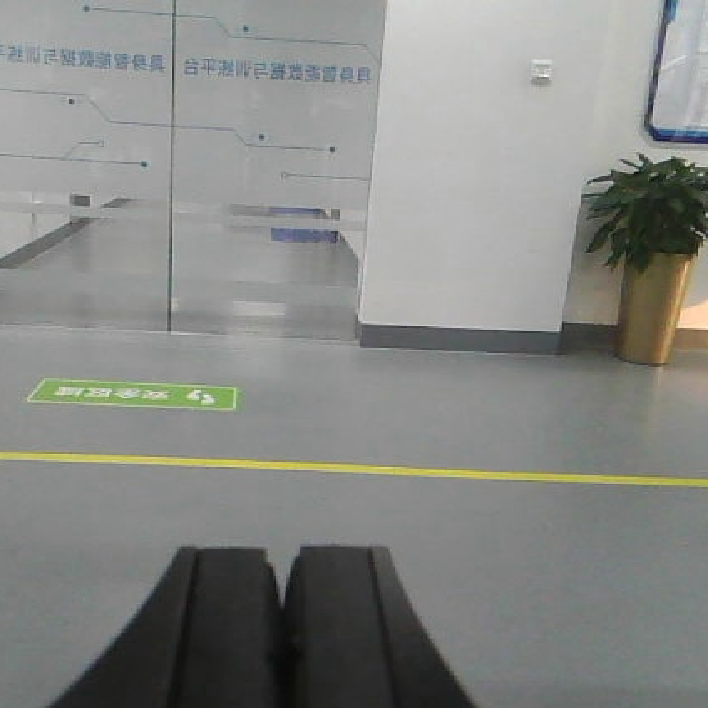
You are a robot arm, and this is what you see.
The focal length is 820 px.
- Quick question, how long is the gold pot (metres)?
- 0.52 m
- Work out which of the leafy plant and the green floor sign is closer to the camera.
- the green floor sign
